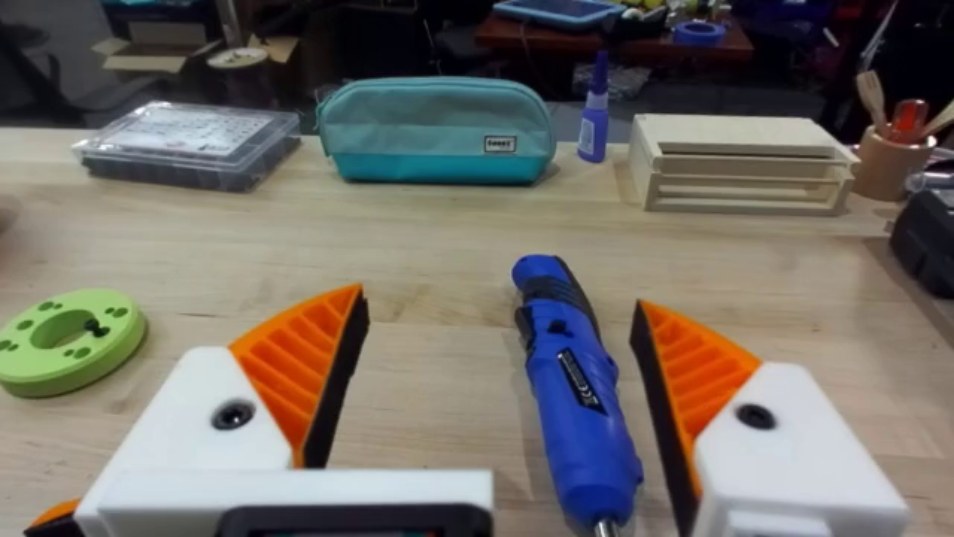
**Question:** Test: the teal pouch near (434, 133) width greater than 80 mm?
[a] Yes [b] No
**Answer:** [a] Yes

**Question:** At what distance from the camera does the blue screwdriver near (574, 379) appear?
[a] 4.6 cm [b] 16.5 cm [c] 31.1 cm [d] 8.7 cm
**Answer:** [c] 31.1 cm

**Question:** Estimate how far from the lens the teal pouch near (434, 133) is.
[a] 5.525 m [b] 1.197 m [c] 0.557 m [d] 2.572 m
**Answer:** [c] 0.557 m

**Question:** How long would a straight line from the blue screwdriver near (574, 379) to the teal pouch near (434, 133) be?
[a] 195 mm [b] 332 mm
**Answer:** [b] 332 mm

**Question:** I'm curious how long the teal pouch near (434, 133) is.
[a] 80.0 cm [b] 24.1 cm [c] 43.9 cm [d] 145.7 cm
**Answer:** [b] 24.1 cm

